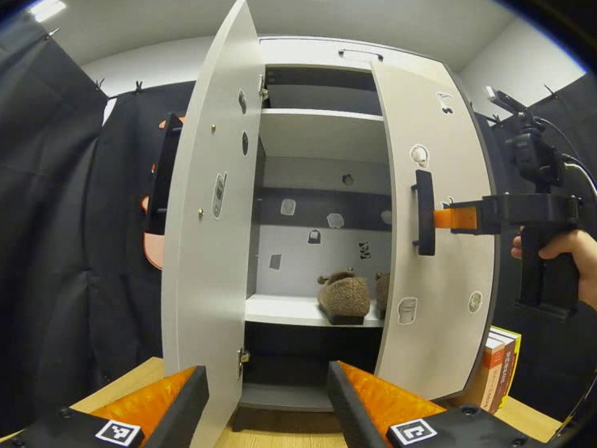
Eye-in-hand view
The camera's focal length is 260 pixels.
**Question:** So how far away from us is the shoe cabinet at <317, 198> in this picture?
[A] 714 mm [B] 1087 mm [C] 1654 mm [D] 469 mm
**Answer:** [A] 714 mm

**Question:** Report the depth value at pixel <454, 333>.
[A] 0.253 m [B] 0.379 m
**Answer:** [B] 0.379 m

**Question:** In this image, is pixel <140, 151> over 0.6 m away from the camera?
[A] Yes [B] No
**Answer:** [A] Yes

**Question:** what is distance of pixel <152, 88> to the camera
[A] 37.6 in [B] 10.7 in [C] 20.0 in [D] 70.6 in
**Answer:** [A] 37.6 in

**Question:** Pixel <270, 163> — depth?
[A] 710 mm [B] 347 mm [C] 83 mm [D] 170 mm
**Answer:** [A] 710 mm

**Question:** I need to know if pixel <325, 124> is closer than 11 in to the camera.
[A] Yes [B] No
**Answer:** [B] No

